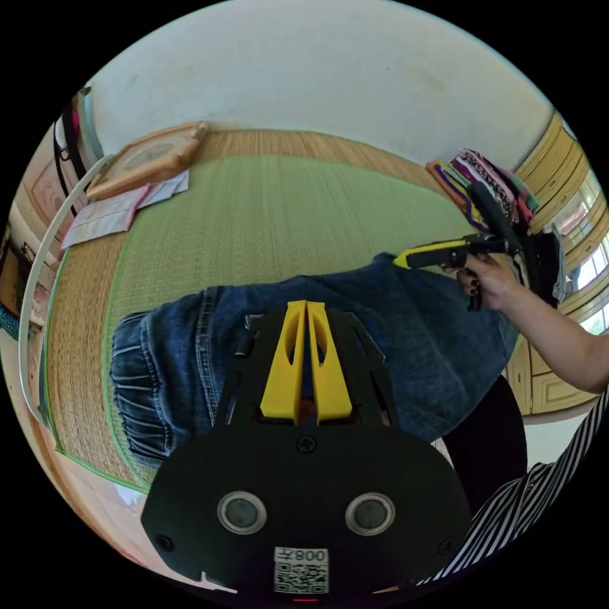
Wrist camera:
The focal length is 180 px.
Roughly how far is the spot at pixel (x=378, y=158) from the spot at pixel (x=254, y=250) in the actual scene?
988 millimeters
What's the distance to the spot at pixel (x=378, y=158) from the camera position?
768 millimeters
Find the distance between the spot at pixel (x=320, y=222) and the camera.
483 millimeters
Distance from the spot at pixel (x=160, y=222) to the spot at pixel (x=177, y=210)?
62 millimeters
Quick one: the spot at pixel (x=177, y=210) nearer the lens than the spot at pixel (x=389, y=175)? Answer yes or no.
yes
